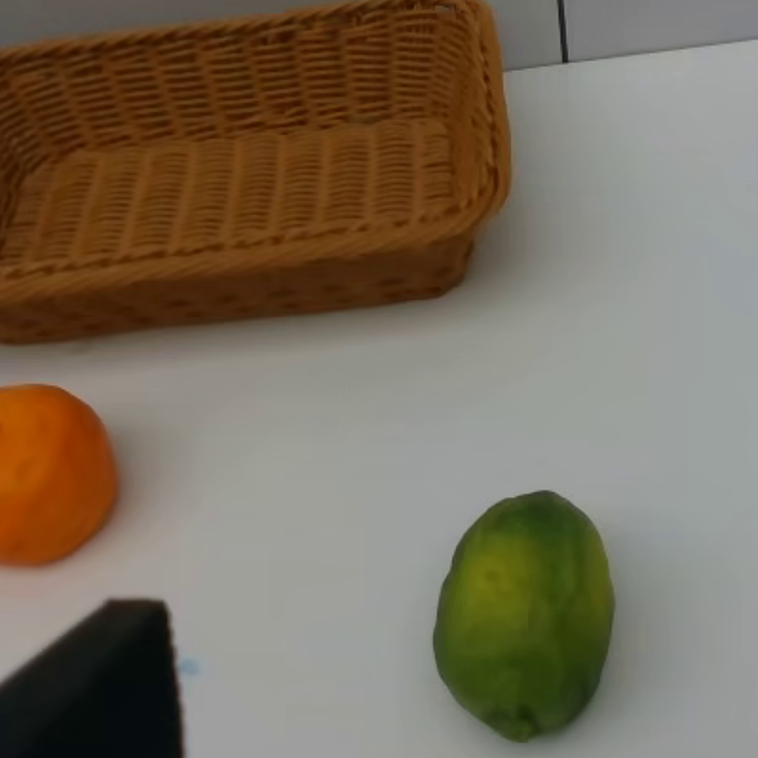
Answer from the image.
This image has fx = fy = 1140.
<question>Give the depth of the lime relative to the camera.</question>
<answer>0.361 metres</answer>
<question>To pick up the lime, how wide is it across?</question>
<answer>0.059 metres</answer>
